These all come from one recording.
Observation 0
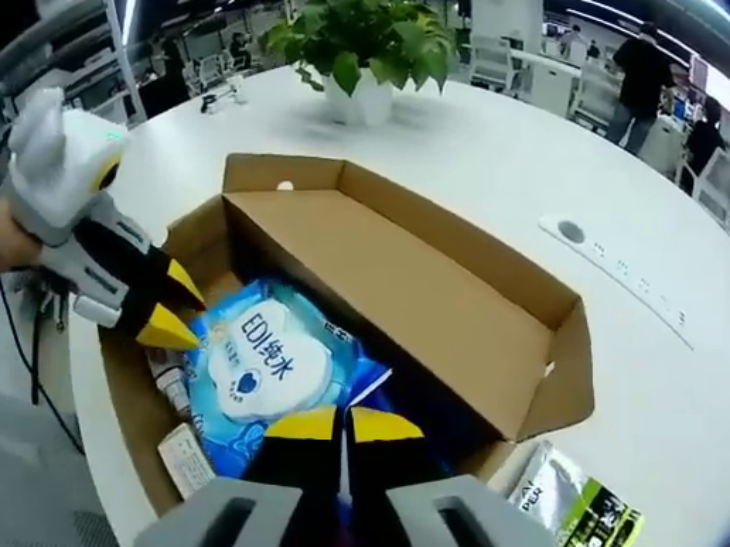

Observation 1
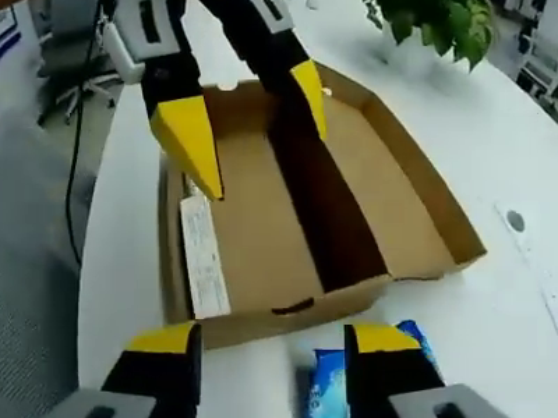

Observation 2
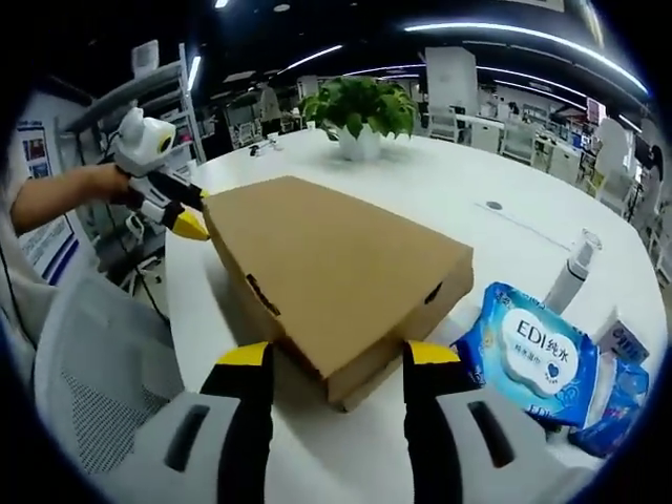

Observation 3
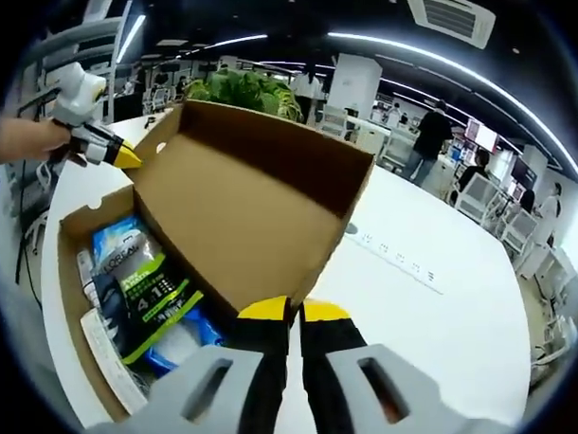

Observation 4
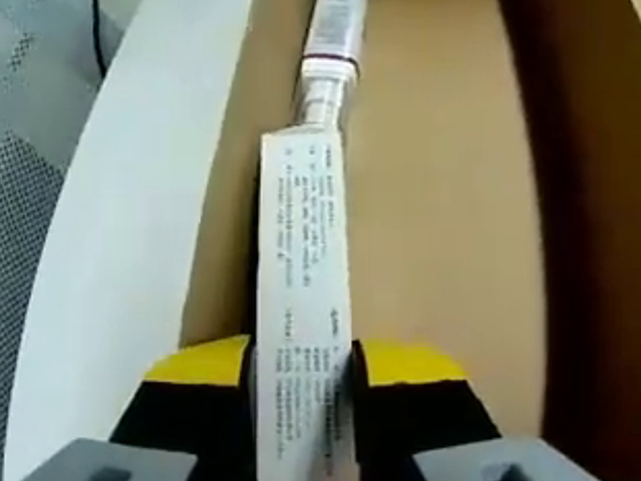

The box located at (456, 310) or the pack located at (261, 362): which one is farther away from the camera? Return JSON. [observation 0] {"estimate": "box"}
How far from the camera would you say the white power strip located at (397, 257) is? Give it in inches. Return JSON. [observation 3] {"estimate_in": 14.1}
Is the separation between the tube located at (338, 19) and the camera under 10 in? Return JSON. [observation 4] {"estimate": true}
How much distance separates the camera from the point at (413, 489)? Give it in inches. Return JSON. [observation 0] {"estimate_in": 2.2}
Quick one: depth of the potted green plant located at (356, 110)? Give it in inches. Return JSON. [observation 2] {"estimate_in": 21.3}
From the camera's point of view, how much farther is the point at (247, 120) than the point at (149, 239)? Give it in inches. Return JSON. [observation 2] {"estimate_in": 132.1}
